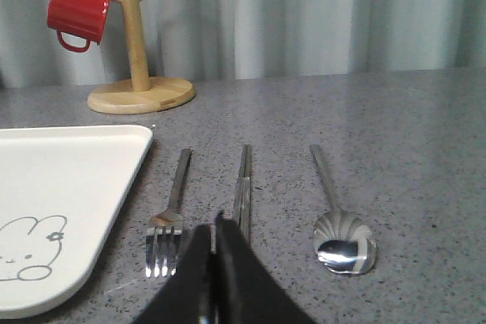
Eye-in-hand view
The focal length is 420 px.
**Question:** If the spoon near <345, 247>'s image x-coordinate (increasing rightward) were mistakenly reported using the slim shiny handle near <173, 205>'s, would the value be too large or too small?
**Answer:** too small

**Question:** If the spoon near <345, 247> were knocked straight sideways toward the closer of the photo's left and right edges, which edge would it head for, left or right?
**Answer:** right

